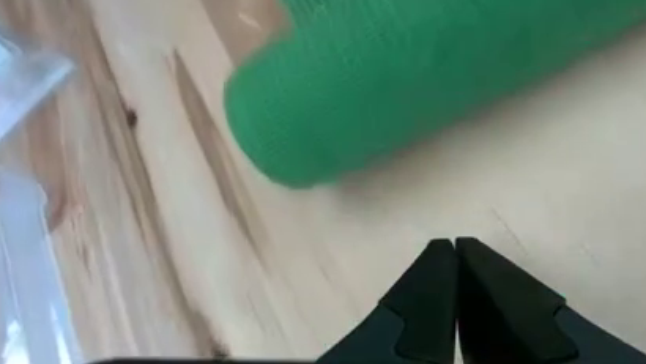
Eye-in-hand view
What's the depth to pixel (315, 30)? Roughly is fine. roughly 12 cm
What's the depth to pixel (563, 189)? Roughly is fine. roughly 11 cm
What's the depth to pixel (437, 118)? Roughly is fine. roughly 12 cm
What's the depth to pixel (101, 298)? Roughly is fine. roughly 20 cm
What's the depth to pixel (631, 3)? Roughly is fine. roughly 10 cm
